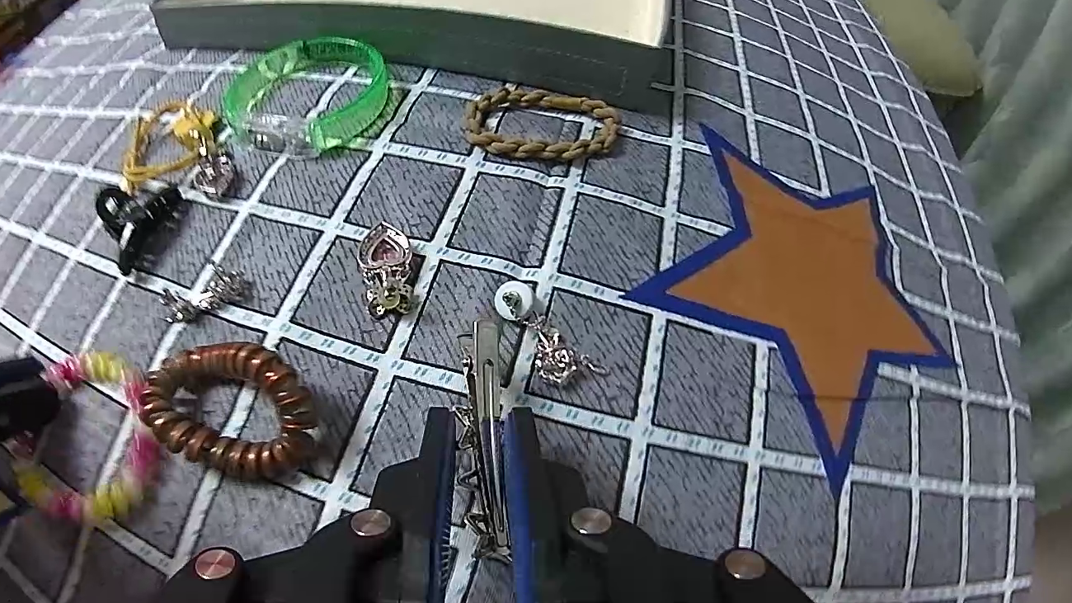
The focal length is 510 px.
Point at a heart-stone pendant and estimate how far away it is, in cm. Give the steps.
Pixel: (387, 263)
Opposite edges: (361, 272), (412, 266)
Size in the image = √((412 − 361)² + (272 − 266)²) = 51 px
Actual size ≈ 1.7 cm
Distance from the camera = focal length × actual size / size in the image = 510 × 1.7 / 51 = 17.0 cm
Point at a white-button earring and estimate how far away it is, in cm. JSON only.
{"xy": [514, 300], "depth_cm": 15.9}
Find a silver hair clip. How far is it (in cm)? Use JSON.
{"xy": [486, 387], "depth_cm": 13.8}
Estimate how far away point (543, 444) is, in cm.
13.9
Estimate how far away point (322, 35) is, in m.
0.22
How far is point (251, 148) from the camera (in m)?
0.20
